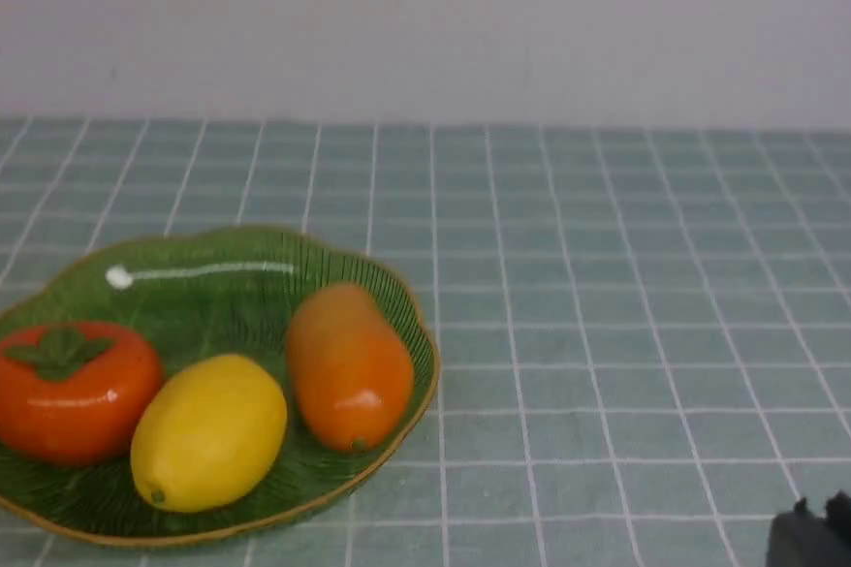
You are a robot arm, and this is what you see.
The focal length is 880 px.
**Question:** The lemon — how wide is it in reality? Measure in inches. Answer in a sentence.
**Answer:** Side to side, the width of the lemon is about 3.4 inches.

